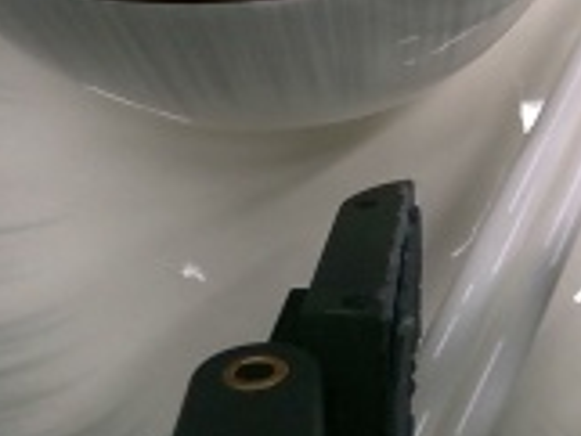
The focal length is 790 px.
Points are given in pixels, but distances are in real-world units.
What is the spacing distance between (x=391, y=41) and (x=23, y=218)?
0.084m

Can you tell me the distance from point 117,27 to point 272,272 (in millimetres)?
64

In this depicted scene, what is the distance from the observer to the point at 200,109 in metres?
0.117

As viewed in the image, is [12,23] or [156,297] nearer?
[12,23]

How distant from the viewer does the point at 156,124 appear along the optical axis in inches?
6.55

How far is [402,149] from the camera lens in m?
0.159

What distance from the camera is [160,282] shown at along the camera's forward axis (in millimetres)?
151

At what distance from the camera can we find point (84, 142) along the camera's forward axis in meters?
0.165

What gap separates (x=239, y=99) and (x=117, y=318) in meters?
0.054

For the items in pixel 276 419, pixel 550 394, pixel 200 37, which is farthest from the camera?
pixel 550 394

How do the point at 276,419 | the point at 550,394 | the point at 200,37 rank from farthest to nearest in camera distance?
the point at 550,394 → the point at 200,37 → the point at 276,419

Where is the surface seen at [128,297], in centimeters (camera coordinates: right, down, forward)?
(-2.8, 1.4, 14.9)

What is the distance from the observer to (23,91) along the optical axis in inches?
6.61

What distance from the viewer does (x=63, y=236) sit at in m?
0.155

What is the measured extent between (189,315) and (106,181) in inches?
1.29

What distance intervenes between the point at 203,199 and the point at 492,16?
72 mm

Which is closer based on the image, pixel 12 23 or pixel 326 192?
pixel 12 23

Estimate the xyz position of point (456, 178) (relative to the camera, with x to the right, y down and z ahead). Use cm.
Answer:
(3.3, -0.8, 15.4)

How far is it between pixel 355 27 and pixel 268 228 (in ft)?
0.211

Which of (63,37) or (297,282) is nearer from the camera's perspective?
(63,37)

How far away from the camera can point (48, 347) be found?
141 mm

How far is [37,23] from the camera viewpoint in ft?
0.343

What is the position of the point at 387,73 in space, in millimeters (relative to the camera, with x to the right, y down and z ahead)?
(14, -20, 109)
